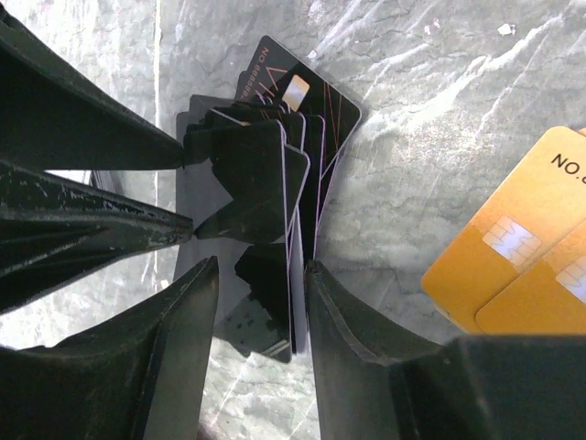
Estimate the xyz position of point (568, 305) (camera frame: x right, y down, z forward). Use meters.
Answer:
(0.065, 0.020, 0.096)

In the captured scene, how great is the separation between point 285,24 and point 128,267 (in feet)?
0.54

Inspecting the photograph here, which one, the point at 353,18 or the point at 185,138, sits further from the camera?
the point at 185,138

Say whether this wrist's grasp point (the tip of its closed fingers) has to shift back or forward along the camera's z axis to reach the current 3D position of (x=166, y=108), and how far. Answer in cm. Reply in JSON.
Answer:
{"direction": "forward", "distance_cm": 4.4}

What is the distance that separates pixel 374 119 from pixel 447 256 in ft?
0.16

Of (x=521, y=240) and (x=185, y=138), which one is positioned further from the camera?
(x=185, y=138)

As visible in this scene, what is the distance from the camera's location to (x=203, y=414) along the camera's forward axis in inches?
8.35

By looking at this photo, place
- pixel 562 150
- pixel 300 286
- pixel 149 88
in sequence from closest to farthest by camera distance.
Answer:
pixel 562 150 < pixel 300 286 < pixel 149 88

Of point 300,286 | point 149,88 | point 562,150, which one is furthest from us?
point 149,88

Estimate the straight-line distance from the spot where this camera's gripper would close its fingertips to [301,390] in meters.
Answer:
0.06

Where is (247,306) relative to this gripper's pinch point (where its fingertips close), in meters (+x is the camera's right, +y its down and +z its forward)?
(-0.006, 0.016, 0.006)

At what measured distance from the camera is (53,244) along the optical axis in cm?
12.5

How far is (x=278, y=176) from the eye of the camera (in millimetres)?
136

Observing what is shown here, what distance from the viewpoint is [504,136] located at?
11.0 cm

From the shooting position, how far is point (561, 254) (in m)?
0.10

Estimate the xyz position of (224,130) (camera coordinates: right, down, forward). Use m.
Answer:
(-0.025, -0.033, 0.146)

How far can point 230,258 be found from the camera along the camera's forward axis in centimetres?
15.5

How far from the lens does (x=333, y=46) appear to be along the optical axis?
0.14m

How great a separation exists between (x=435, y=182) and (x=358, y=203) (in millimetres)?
27

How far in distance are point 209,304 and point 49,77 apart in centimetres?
9.0

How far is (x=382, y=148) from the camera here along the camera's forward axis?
0.430 feet

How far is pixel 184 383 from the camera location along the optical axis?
3.62 inches

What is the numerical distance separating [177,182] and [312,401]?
4.39 inches

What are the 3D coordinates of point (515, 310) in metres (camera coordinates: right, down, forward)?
(0.056, 0.023, 0.103)

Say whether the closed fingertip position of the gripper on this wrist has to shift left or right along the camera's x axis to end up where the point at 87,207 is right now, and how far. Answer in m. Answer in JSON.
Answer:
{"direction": "left", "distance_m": 0.051}

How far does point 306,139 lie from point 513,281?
0.253 ft

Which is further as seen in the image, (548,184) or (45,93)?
(45,93)
